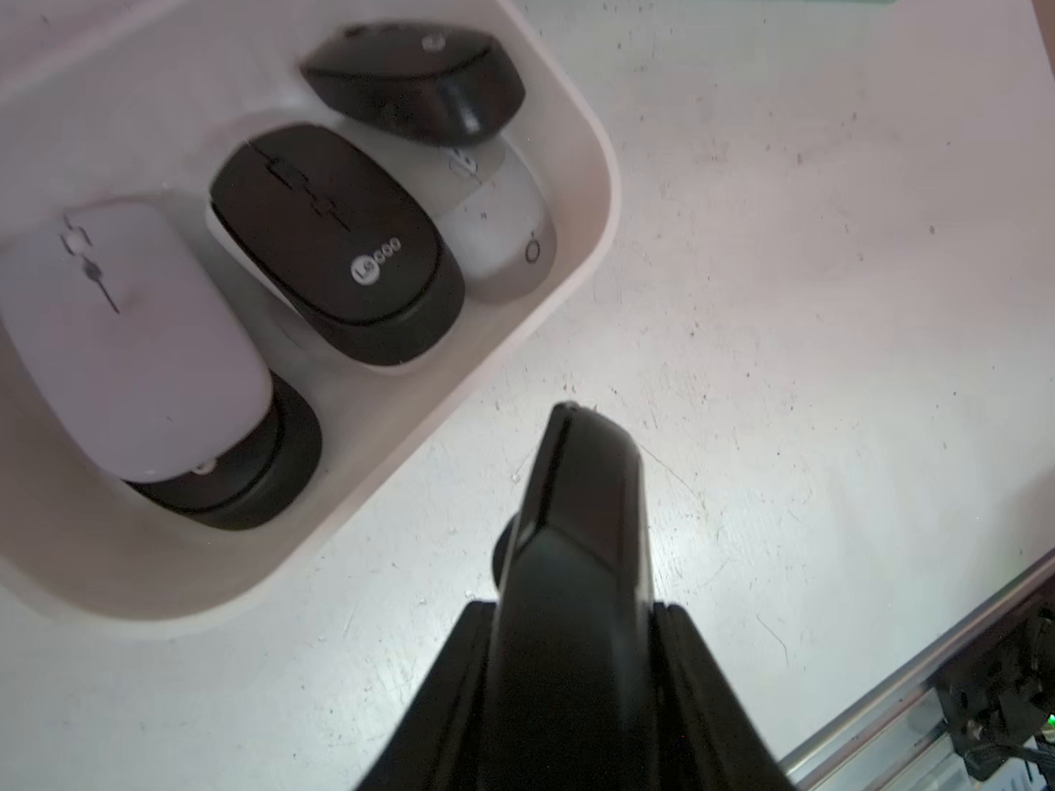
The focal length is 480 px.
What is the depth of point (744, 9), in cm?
32.0
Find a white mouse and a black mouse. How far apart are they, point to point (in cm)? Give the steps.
White mouse: at (145, 364), depth ≈ 16.9 cm
Black mouse: at (322, 226), depth ≈ 18.0 cm
Gap in the image plane ≈ 7.4 cm
Depth gap = 18.0 − 16.9 = 1.1 cm
Total distance = √(gap in the image plane² + depth gap²) = √(7.4² + 1.1²) = 7.5 cm
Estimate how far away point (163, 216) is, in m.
0.21
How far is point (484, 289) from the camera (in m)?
0.22
